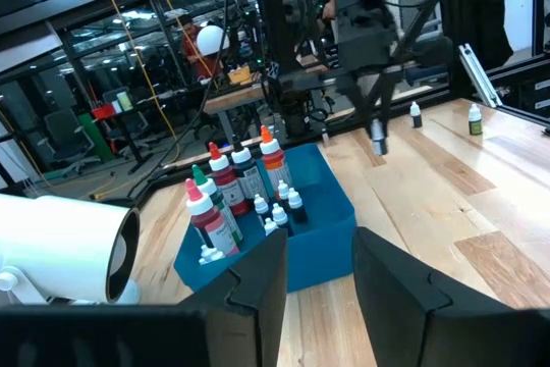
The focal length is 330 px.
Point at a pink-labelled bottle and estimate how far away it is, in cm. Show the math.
Location: (209, 222)
Edge pixels: (195, 227), (219, 211)
Apparent size = sqrt((219 - 195)^2 + (227 - 211)^2) = 29 px
Actual size: about 3.2 cm
Depth = focal length * actual size / apparent size = 330 * 3.2 / 29 = 36.4 cm
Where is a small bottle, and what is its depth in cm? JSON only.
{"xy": [299, 214], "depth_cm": 44.8}
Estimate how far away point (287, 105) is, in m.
0.71
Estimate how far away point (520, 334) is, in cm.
3.8
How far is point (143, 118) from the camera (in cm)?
363.7
